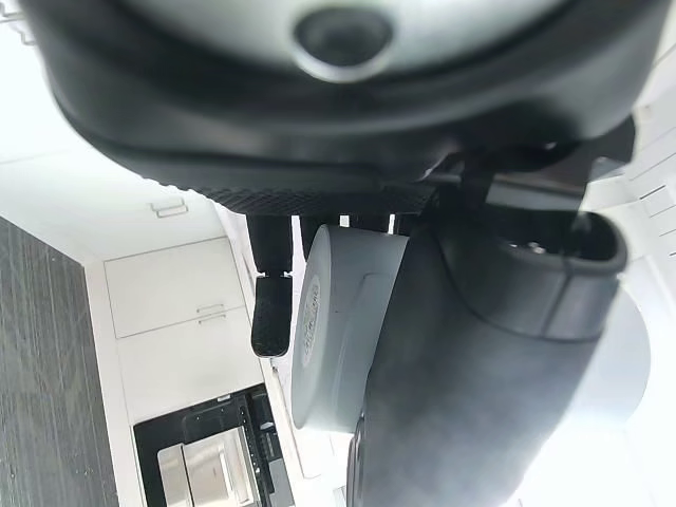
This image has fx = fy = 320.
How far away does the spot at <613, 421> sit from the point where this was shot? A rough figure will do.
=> 9 cm
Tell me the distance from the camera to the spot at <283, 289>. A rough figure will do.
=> 15 cm
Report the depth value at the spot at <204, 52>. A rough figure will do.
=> 4 cm
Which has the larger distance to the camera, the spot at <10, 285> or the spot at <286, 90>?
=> The spot at <10, 285>
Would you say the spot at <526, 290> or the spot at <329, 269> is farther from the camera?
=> The spot at <329, 269>
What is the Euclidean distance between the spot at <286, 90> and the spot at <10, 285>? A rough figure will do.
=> 168 cm
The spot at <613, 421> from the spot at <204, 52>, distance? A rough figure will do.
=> 13 cm
